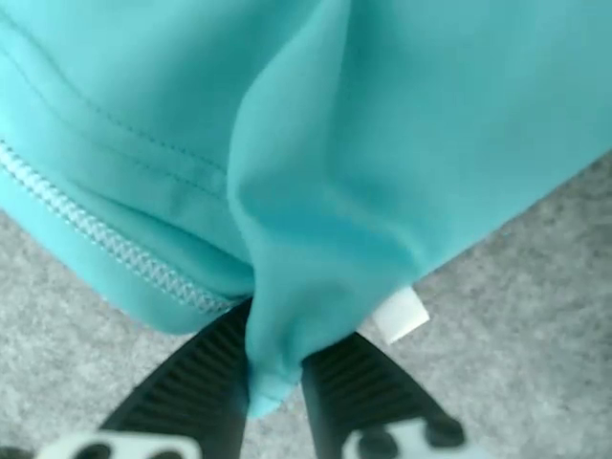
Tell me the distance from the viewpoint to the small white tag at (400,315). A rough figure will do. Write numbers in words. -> one hundred twenty-two millimetres
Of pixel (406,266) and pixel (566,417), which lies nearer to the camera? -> pixel (406,266)
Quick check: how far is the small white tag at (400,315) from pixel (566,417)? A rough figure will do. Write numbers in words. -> sixty-eight millimetres
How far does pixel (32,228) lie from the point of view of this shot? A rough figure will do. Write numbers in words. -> one hundred eighteen millimetres
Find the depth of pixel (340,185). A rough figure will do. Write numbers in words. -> one hundred eleven millimetres
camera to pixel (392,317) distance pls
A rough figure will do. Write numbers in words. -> one hundred twenty-two millimetres
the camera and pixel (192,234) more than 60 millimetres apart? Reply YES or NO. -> YES
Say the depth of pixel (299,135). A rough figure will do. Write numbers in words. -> one hundred five millimetres
